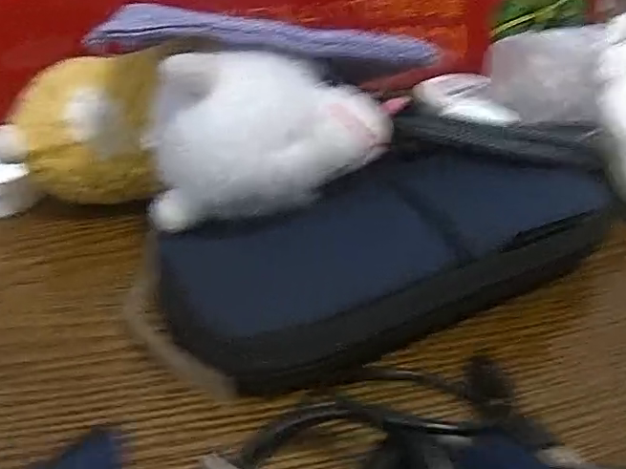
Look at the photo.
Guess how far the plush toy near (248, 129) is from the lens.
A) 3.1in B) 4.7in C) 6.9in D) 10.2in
C
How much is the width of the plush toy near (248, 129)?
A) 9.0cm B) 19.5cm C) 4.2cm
C
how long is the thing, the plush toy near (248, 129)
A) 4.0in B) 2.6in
B
